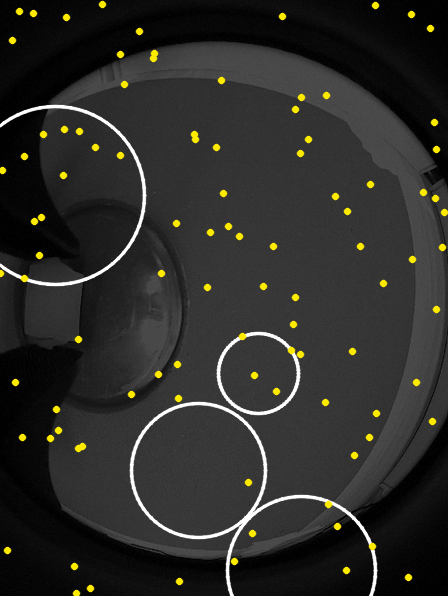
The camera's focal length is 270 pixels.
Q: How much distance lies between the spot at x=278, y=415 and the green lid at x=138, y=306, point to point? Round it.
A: About 7 centimeters.
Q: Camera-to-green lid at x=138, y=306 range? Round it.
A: About 9 centimeters.
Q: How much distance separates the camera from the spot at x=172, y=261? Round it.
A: About 9 centimeters.
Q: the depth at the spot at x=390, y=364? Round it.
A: About 10 centimeters.
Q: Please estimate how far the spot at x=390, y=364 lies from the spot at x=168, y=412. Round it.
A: About 11 centimeters.
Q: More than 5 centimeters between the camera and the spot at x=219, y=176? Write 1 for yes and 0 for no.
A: 1
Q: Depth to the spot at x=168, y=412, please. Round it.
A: About 9 centimeters.
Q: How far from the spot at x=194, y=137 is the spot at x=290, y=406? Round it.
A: About 13 centimeters.
